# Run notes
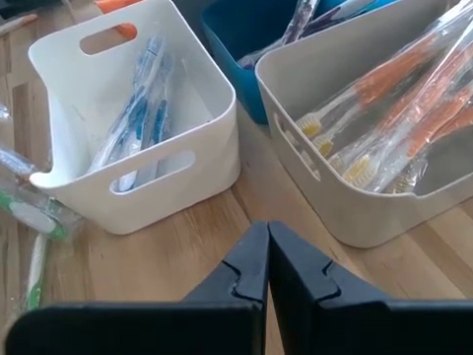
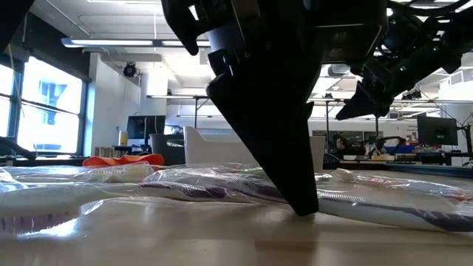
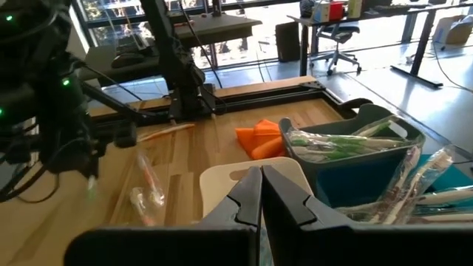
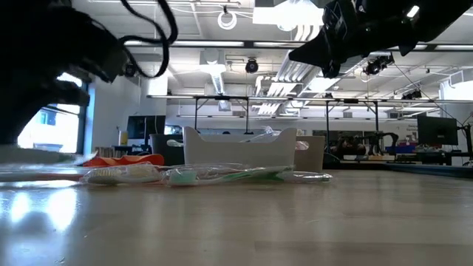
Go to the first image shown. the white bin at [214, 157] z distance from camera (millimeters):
218
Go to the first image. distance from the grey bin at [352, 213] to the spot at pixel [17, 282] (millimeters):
246
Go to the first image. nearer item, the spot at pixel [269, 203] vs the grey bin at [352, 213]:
grey bin at [352, 213]
